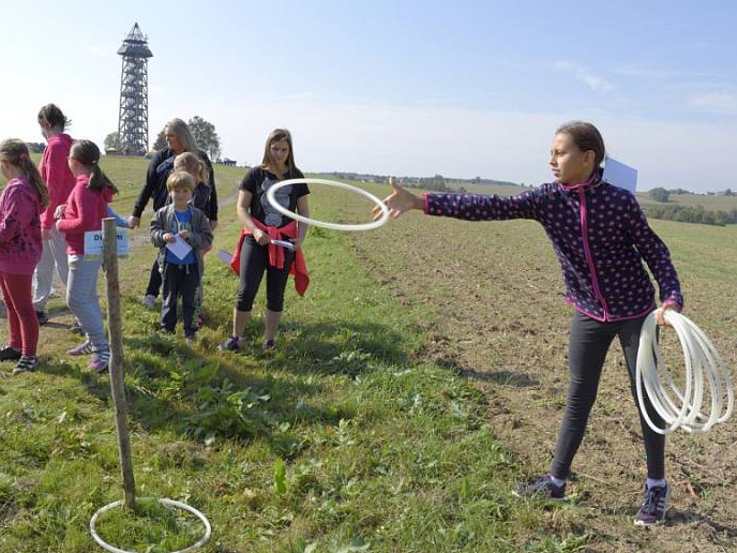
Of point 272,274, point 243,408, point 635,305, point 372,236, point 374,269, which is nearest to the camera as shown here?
point 635,305

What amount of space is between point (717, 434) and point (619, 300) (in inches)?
101

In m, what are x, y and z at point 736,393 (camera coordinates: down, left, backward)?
(1.25, -3.93, -6.50)

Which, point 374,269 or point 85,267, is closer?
point 85,267

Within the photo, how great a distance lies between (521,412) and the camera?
541 centimetres

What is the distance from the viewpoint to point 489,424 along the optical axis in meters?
5.03

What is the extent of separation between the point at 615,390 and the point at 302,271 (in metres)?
3.45

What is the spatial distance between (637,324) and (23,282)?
495cm

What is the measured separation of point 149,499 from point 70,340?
3292 millimetres

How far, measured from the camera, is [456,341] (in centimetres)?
753

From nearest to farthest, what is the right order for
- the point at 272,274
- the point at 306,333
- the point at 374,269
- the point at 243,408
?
the point at 243,408 → the point at 272,274 → the point at 306,333 → the point at 374,269

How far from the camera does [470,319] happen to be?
28.7 feet

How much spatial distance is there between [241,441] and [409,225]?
65.4 feet

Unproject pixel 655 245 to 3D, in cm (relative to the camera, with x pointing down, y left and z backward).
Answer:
(-18, -170, -359)

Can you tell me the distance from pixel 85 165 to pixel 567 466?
469 cm

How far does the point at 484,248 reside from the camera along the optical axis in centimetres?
1890

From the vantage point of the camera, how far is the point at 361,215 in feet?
85.6

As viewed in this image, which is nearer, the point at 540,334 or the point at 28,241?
the point at 28,241

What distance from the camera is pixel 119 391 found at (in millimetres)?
3525

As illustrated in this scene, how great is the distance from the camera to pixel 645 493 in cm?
392

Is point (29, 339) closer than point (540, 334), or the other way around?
point (29, 339)

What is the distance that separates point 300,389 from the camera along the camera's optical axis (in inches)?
216

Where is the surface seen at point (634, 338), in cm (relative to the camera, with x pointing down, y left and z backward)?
(37, -160, -364)
